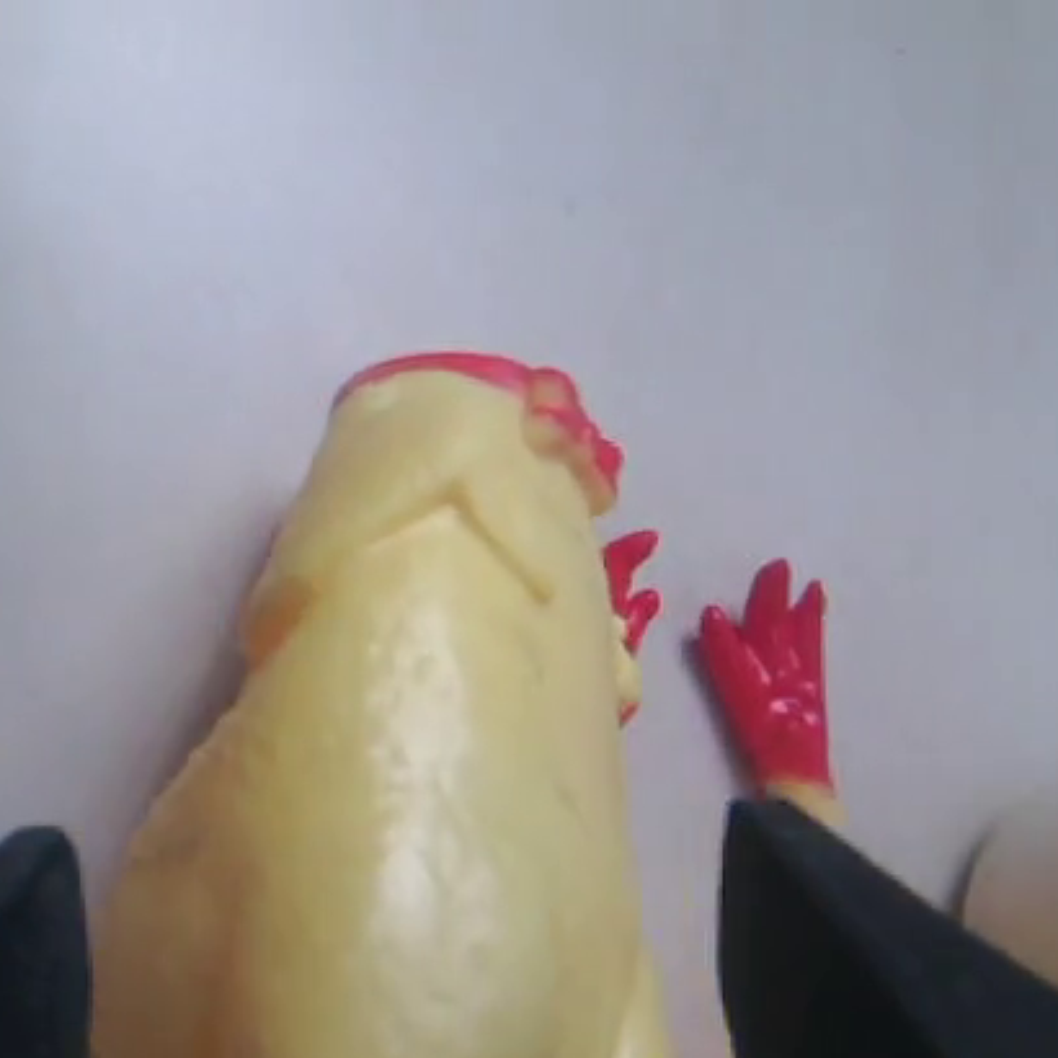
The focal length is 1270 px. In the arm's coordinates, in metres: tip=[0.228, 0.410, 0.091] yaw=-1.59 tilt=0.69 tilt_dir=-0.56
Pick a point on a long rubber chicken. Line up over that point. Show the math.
Long rubber chicken: at (424, 829)
Going straight down, the gripper lands at: (400, 921)
Offset right in the picture ≈ 0.004 m
Offset up in the picture ≈ 0.008 m
Picture right, in the arm's axes = (cos(yaw), sin(yaw)) = (cos(-1.59), sin(-1.59)) = (-0.019, -1.000)
Picture up, in the arm's axes = (-sin(yaw), cos(yaw)) = (1.000, -0.019)
Move = offset right × picture right + offset up × picture up = 0.004 × (-0.019, -1.000) + 0.008 × (1.000, -0.019) = (0.008, -0.004) m
New position = tip + move = (0.228, 0.410) + (0.008, -0.004) = (0.236, 0.406) m
Distance to move = √(0.008² + (-0.004)²) = 0.009 m
Lined up before the move (within 0.02 m)? 0.009 < 0.02, so yes
